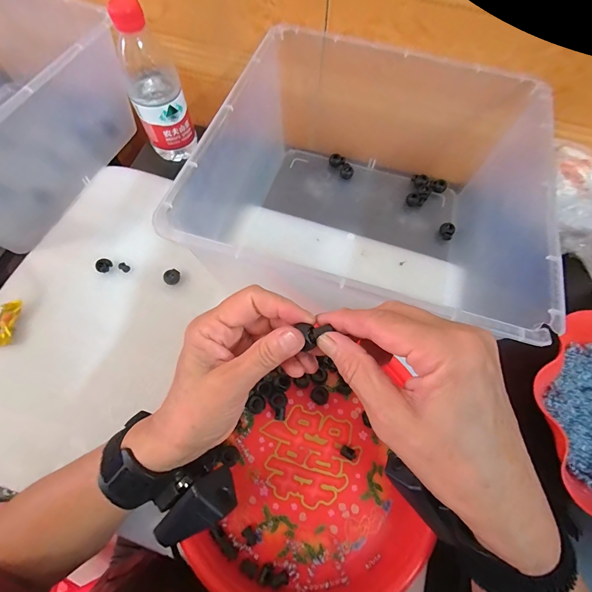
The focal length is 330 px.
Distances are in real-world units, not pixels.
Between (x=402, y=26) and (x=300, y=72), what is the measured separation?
121 millimetres

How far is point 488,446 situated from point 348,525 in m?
0.204

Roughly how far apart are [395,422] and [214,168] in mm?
258

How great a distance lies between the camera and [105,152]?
49.7 cm

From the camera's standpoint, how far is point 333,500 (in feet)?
0.972

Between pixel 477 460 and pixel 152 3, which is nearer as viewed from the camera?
pixel 477 460

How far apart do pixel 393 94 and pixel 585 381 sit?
15.33 inches

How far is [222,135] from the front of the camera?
0.299 metres

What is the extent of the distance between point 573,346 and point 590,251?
14.1cm

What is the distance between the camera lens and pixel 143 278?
1.266 feet

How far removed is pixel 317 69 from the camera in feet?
1.296

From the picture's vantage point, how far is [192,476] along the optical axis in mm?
235

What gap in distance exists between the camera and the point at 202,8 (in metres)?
0.380

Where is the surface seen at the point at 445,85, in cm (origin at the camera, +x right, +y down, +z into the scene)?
(17.2, -24.4, 37.6)

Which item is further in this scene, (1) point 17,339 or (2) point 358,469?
(1) point 17,339

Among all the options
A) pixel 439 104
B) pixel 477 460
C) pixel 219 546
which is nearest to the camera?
pixel 477 460

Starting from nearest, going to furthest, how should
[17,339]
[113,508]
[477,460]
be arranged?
[477,460] → [113,508] → [17,339]

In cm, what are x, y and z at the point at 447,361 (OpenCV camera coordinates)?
(6.9, 2.9, 14.7)

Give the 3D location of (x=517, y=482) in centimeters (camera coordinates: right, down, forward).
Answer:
(9.9, 8.3, 14.5)

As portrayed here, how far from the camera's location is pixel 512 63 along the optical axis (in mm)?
335

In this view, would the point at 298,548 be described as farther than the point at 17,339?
No

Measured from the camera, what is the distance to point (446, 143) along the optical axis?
16.78 inches

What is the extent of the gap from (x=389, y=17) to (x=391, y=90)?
0.265 ft
